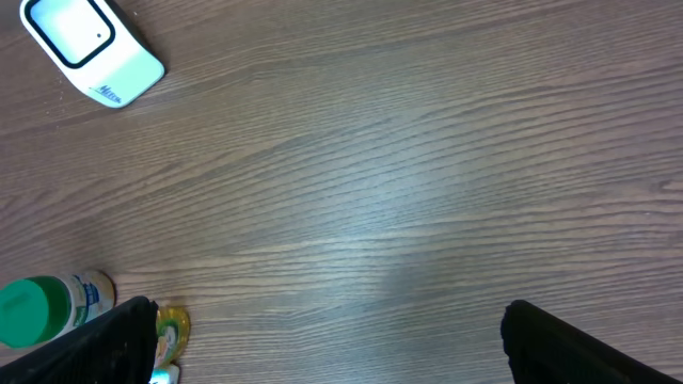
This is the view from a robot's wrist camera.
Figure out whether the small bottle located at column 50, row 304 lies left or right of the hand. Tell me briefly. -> Left.
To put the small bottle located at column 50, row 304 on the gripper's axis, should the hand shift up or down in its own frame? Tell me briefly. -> The gripper should go down.
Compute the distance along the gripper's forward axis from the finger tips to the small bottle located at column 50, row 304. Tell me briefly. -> Close to 18.6 centimetres.
